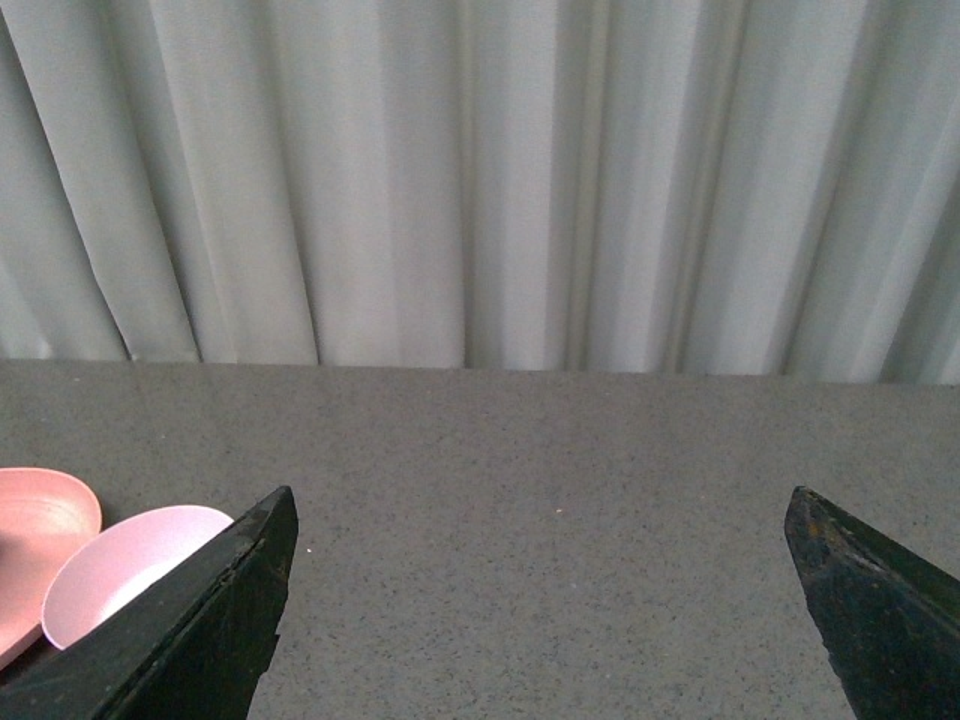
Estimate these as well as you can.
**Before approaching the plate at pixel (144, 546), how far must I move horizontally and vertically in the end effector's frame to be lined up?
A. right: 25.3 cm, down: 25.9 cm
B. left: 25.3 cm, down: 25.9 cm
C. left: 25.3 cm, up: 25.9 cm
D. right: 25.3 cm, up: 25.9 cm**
B

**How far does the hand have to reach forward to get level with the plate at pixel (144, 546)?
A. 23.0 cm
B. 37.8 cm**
A

